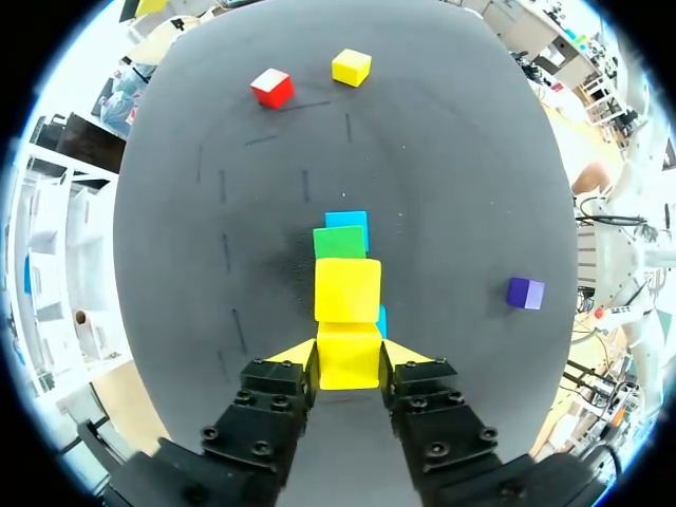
I need to know if the held yellow cube located at (350, 367) is closer than 0.07 metres to the camera. True or false?
False
camera to pixel (527, 202) distance pls
Answer in a sentence.
Judging by eye, pixel (527, 202) is 0.196 metres from the camera.
Compute the norm of the vector from pixel (233, 133) to the held yellow cube located at (350, 367). Answer in a sentence.
The segment joining pixel (233, 133) and the held yellow cube located at (350, 367) has a length of 0.237 metres.
Give me the range from the camera to pixel (279, 183). Answer in a sentence.
Pixel (279, 183) is at a depth of 0.188 metres.
Could you work out the distance between pixel (329, 367) and pixel (305, 192)? Answer in a sentence.
The vector from pixel (329, 367) to pixel (305, 192) has a length of 0.146 metres.
